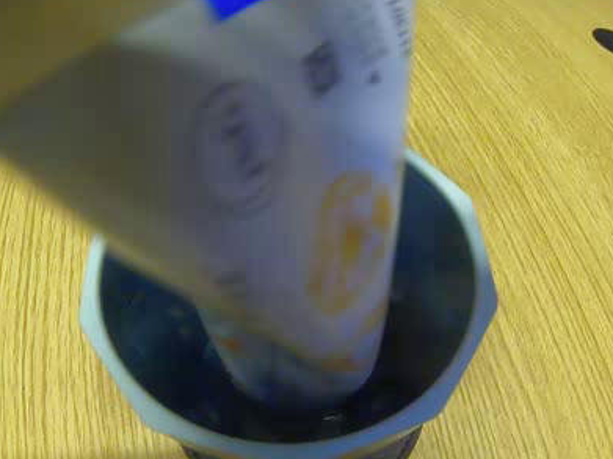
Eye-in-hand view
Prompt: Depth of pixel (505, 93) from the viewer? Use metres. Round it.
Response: 0.39 metres.

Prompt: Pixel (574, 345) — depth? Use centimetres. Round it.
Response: 25 centimetres.

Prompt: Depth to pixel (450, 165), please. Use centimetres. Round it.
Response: 33 centimetres.

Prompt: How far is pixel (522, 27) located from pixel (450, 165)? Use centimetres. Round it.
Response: 28 centimetres.

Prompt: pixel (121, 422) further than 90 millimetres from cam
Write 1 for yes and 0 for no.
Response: 1

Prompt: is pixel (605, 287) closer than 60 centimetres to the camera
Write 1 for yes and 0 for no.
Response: 1

